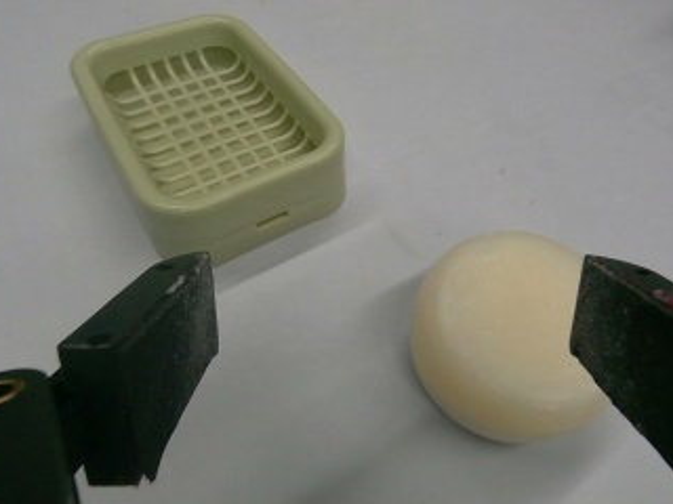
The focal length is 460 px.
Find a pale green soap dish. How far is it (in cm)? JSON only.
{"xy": [211, 131], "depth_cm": 20.1}
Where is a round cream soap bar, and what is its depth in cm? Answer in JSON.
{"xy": [501, 334], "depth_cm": 13.5}
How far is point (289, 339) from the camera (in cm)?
16.5
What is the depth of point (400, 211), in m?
0.203
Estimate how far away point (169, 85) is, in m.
0.225
